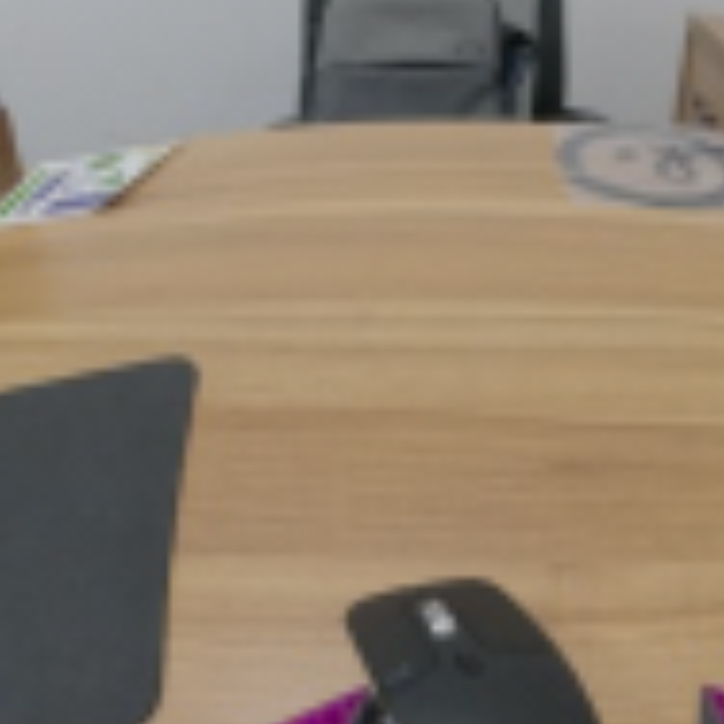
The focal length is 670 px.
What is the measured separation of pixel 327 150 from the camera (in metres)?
0.581

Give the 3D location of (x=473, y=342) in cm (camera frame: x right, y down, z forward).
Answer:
(5.7, -1.0, 34.8)

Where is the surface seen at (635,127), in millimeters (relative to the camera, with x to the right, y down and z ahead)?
(240, -227, 566)

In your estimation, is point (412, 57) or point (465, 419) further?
point (412, 57)

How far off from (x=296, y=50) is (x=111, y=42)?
0.580 metres

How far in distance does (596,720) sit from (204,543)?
17.5cm

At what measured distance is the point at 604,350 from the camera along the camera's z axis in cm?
33.1

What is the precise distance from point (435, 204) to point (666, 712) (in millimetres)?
372

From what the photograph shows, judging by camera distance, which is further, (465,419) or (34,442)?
(34,442)

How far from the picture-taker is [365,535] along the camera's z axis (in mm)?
265

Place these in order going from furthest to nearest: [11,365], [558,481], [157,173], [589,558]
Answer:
1. [157,173]
2. [11,365]
3. [558,481]
4. [589,558]

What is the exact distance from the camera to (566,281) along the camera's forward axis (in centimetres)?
38.2

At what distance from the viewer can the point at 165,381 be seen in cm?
35.4

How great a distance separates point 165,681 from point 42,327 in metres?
0.285

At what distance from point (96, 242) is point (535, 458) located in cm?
39.6

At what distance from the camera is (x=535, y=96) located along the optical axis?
3.284ft

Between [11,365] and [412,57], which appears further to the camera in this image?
[412,57]

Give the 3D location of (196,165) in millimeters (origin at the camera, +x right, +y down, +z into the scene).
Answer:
(-161, -183, 599)

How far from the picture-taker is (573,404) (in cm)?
30.4

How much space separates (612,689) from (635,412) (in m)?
0.139

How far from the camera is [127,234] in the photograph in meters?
0.508

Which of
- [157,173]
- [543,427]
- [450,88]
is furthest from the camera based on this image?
[450,88]

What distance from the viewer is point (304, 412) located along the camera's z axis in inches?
12.77
